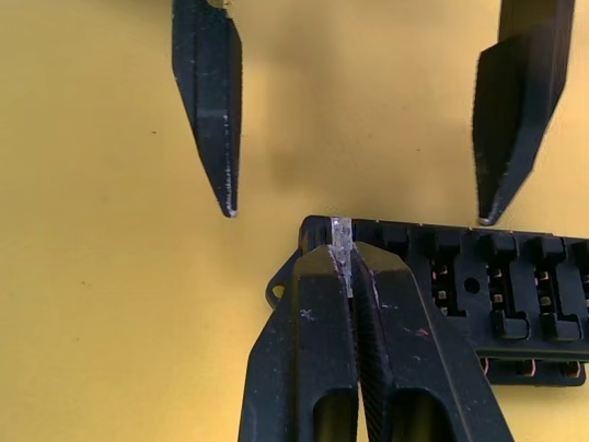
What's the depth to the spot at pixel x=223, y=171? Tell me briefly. About 10.8 cm.
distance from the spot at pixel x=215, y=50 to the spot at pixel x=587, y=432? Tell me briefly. Around 17.1 cm.
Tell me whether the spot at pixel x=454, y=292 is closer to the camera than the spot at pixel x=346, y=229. No
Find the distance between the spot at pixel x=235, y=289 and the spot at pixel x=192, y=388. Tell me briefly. Just about 3.5 cm.
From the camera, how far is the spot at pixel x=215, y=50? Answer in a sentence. I'd say 10.6 cm.
